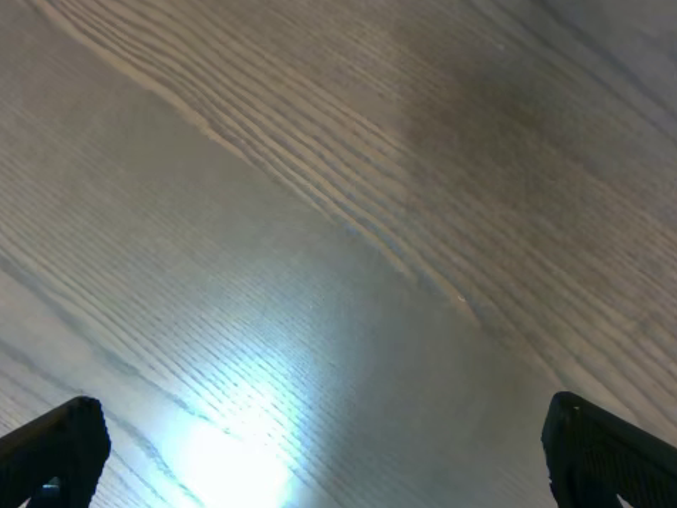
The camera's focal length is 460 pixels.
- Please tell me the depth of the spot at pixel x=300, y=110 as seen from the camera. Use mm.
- approximately 364 mm
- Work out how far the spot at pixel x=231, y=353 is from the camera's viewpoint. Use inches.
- approximately 14.4 in
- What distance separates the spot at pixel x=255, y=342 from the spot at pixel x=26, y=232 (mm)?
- approximately 216 mm
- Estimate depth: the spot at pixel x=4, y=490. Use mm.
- approximately 67 mm
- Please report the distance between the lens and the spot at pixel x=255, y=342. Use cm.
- approximately 36.6 cm
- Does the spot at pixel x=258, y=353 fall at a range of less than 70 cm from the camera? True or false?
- true
